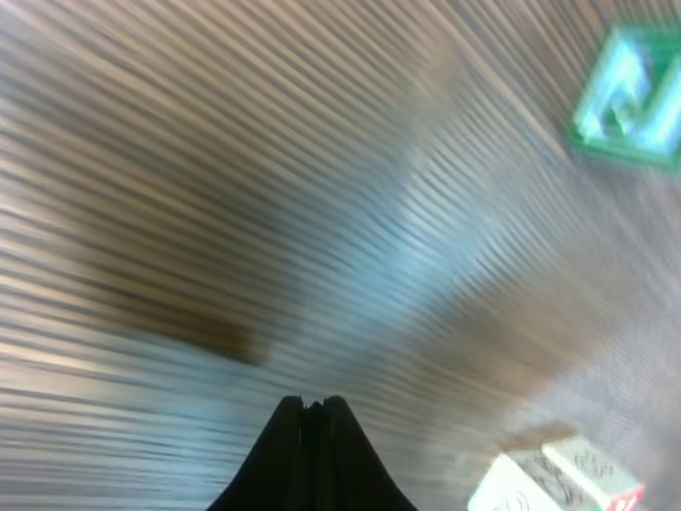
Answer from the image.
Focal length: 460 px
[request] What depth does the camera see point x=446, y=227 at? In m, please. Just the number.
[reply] 0.115
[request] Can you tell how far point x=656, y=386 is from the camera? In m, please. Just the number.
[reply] 0.243
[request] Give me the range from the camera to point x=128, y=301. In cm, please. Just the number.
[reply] 8.1
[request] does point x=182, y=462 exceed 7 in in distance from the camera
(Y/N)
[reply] N.
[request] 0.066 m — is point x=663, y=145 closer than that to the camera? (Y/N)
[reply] N.
